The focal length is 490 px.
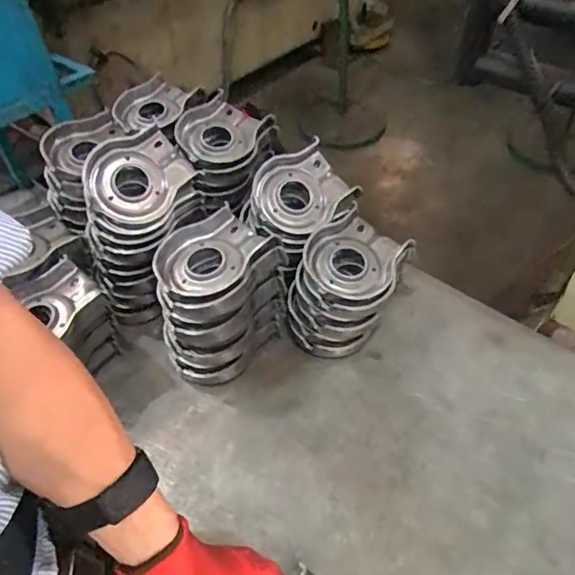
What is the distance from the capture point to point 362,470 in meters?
0.50

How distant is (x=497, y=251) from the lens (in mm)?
1553

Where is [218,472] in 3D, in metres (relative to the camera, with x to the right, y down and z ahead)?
(-0.071, 0.191, 0.503)

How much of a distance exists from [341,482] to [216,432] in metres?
0.14

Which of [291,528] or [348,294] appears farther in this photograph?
[348,294]

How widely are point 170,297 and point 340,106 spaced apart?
2.45m

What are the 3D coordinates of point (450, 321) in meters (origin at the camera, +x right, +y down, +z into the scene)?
(0.208, 0.043, 0.622)

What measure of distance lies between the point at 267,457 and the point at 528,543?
25.5 centimetres

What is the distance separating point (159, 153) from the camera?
2.024ft

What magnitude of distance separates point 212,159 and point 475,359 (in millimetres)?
412

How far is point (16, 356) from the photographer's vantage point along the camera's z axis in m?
0.28

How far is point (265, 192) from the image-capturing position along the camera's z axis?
598mm

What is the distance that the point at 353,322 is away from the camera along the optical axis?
0.55 metres

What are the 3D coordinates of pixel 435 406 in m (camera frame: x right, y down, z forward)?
(0.164, 0.132, 0.542)

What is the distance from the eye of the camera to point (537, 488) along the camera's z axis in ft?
1.57

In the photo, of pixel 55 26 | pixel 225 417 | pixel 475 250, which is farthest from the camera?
pixel 55 26

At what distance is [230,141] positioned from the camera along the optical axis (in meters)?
0.65

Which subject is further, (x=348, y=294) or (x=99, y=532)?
(x=348, y=294)

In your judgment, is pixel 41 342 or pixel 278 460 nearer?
pixel 41 342

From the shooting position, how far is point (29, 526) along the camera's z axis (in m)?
0.31

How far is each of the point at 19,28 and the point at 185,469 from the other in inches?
42.69

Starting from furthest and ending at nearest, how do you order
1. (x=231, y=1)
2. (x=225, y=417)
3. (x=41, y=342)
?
(x=231, y=1) → (x=225, y=417) → (x=41, y=342)

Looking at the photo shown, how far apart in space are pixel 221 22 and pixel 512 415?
8.462 ft
